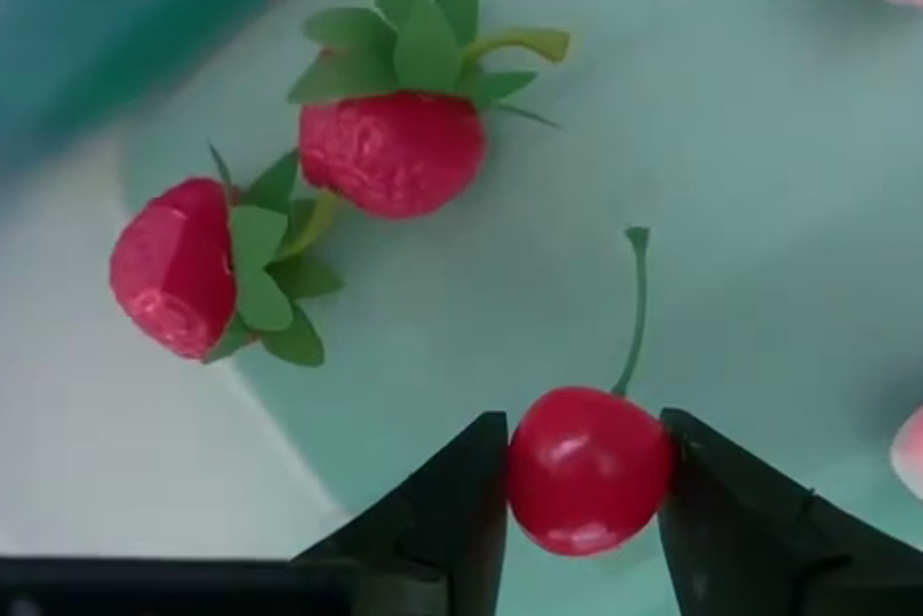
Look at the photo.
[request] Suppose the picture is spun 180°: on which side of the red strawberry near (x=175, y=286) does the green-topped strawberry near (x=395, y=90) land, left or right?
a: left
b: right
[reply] a
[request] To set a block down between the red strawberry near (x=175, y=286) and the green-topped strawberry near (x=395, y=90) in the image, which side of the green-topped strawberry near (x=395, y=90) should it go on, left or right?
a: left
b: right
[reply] a
